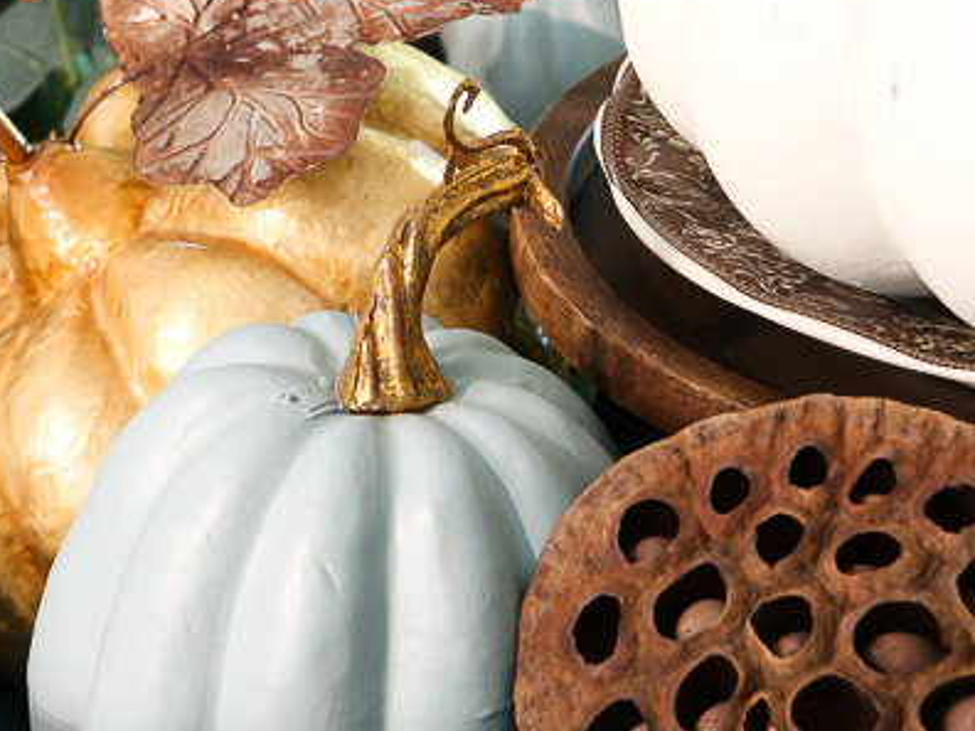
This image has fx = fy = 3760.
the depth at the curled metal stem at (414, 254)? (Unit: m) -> about 0.674 m
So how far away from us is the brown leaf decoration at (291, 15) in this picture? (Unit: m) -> about 0.728 m
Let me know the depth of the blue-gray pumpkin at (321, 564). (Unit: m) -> about 0.654 m
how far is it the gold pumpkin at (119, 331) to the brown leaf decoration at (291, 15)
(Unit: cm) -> about 6.9 cm
